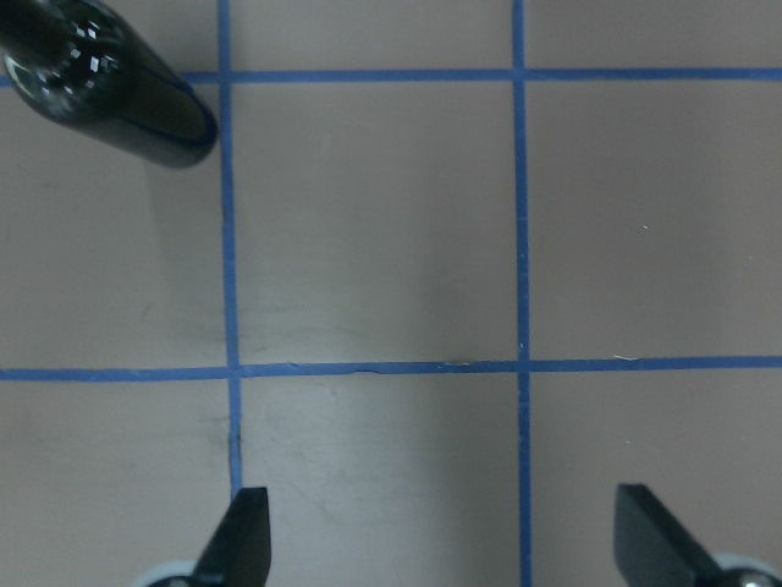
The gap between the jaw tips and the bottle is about 282mm.
